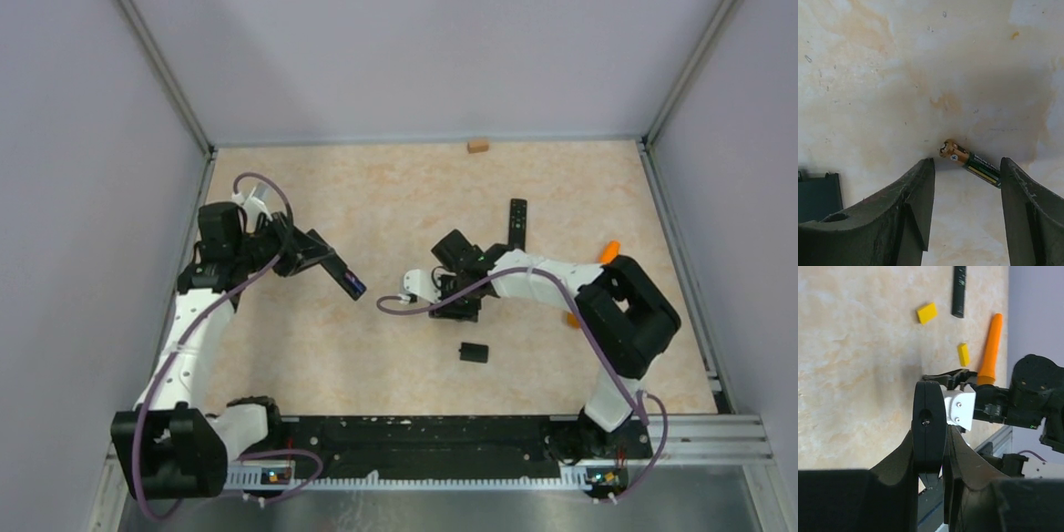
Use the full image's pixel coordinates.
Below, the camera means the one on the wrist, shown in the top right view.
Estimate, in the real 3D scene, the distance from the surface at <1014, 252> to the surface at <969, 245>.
3.9in.
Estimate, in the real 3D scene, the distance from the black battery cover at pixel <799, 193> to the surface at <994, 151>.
4.2in.
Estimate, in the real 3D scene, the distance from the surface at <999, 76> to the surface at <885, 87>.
2.1in.
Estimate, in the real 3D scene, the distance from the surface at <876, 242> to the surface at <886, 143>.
3.4in.
